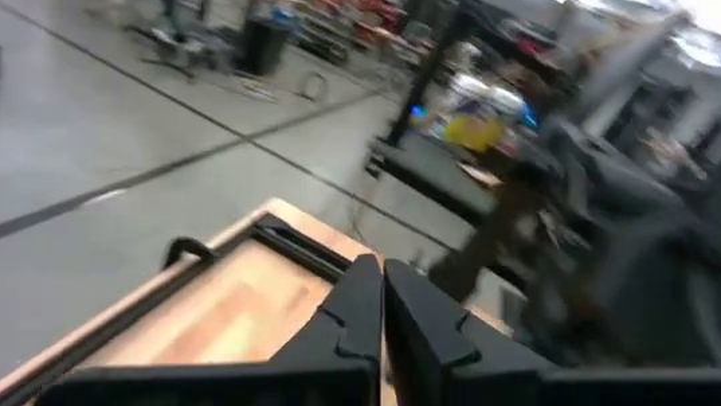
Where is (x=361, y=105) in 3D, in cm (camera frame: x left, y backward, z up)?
(-1.1, -502.5, 112.4)

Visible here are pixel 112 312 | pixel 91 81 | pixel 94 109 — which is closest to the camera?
pixel 112 312

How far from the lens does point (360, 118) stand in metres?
4.581

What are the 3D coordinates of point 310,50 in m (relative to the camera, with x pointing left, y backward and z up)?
(0.638, -5.519, 1.947)

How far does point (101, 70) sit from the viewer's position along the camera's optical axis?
315.2 cm

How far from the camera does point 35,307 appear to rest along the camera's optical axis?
1.433 meters

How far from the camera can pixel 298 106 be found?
4.142m

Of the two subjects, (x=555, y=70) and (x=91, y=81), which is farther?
(x=91, y=81)

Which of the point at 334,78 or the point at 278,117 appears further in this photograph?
the point at 334,78

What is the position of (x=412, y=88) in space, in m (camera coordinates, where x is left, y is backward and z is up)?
(-0.136, -1.140, 0.300)

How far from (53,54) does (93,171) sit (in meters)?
1.577

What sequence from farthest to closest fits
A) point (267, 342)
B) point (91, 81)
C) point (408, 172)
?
point (91, 81)
point (408, 172)
point (267, 342)

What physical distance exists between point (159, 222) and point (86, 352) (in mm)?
1660

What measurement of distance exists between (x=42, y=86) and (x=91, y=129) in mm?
568

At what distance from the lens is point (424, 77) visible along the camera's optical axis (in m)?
1.110

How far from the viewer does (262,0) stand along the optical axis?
4191 mm

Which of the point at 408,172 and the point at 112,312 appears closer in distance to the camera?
the point at 112,312

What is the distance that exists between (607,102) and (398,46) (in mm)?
4850

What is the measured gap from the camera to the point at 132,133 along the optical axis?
2.602 metres

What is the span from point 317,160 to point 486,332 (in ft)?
10.768

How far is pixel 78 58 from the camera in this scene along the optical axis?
3.171m

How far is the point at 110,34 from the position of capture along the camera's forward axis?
381.2cm

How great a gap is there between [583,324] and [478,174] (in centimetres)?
97.5
